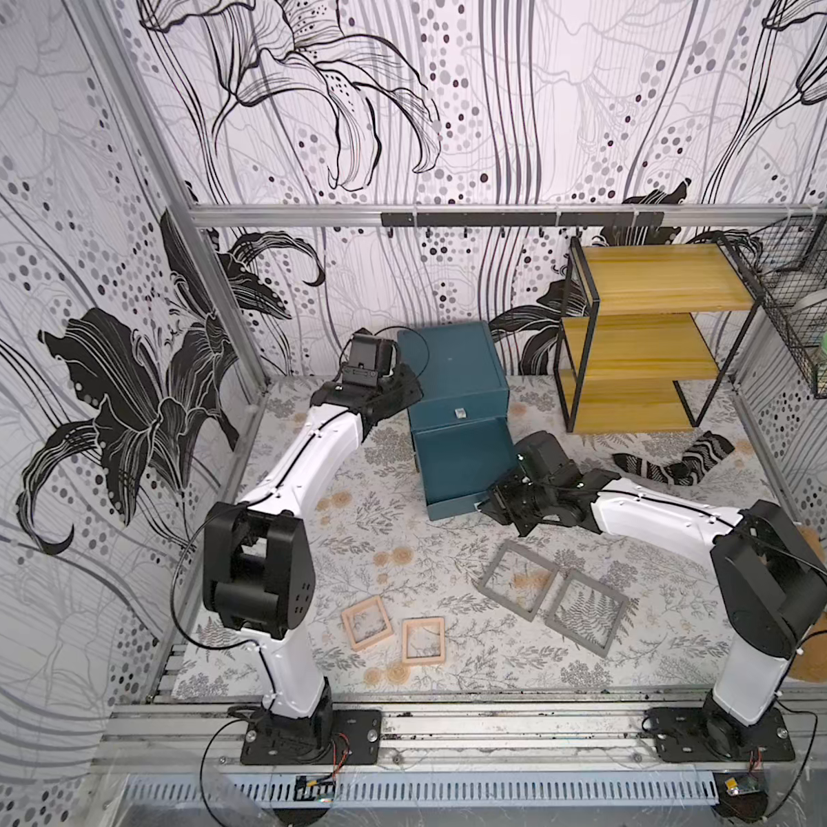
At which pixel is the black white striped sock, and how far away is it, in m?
(711, 446), 1.075 m
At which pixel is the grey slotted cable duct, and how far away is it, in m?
(672, 787), 0.712 m
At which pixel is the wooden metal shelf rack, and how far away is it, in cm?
(649, 335), 108.1 cm
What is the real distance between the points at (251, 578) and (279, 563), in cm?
5.3
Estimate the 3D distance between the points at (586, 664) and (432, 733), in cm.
26.4
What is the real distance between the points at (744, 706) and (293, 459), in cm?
61.4
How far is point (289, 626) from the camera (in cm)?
50.9
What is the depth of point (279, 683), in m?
0.588
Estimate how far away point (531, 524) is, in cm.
82.7
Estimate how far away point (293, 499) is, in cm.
51.0
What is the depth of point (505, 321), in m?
1.154
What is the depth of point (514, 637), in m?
0.851
